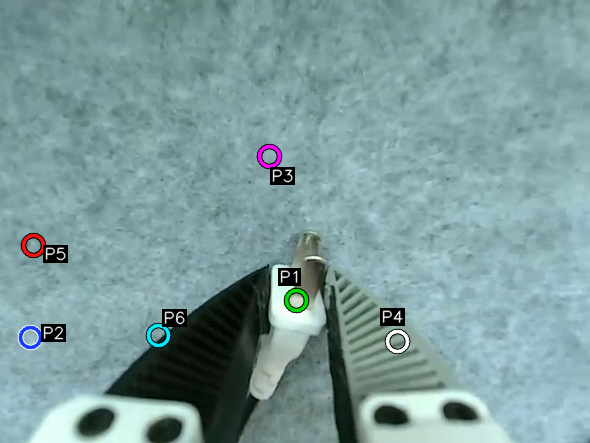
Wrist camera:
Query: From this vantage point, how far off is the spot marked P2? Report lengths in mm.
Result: 134 mm
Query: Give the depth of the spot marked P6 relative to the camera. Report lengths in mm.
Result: 131 mm
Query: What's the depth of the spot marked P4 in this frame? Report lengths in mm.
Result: 94 mm
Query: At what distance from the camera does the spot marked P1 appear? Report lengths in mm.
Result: 115 mm
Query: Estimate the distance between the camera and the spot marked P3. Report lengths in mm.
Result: 110 mm
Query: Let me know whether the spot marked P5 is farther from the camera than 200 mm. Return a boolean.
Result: False
